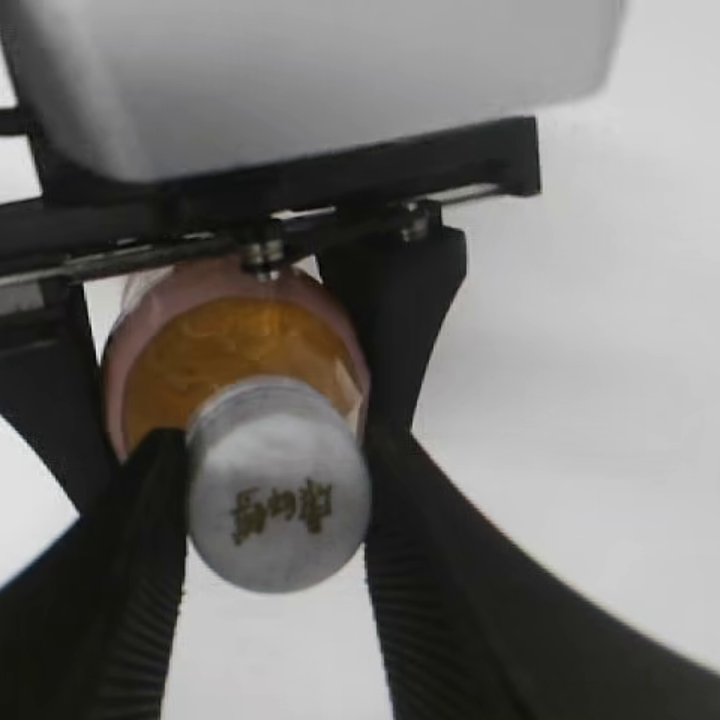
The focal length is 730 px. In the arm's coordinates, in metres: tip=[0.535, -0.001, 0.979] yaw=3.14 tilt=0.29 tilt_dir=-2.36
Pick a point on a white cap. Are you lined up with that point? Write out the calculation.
White cap: pixel (276, 503)
Going straight down, the gripper lands at: (279, 487)
Error right in the picture: about -0.003 m
Error up in the picture: about 0.004 m
Picture right, in the arm's axes = (cos(yaw), sin(yaw)) = (cos(3.14), sin(3.14)) = (-1.000, 0.002)
Picture up, in the arm's axes = (-sin(yaw), cos(yaw)) = (-0.002, -1.000)
Move = error right * picture right + error up * picture up = -0.003 * (-1.000, 0.002) + 0.004 * (-0.002, -1.000) = (0.003, -0.004) m
Goal = tip + move = (0.535, -0.001) + (0.003, -0.004) = (0.538, -0.005) m
Distance to move = sqrt(0.003^2 + (-0.004)^2) = 0.005 m
Lined up (within 0.02 m)? 0.005 < 0.02, so yes
